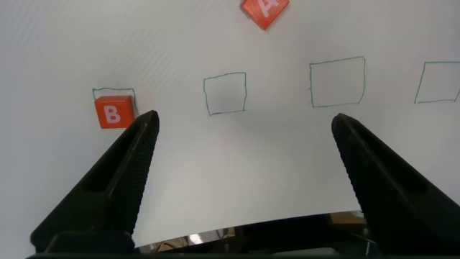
measured depth of the block at column 113, row 106 ... 21.9 cm
the block at column 113, row 106 width estimate ... 3.3 cm
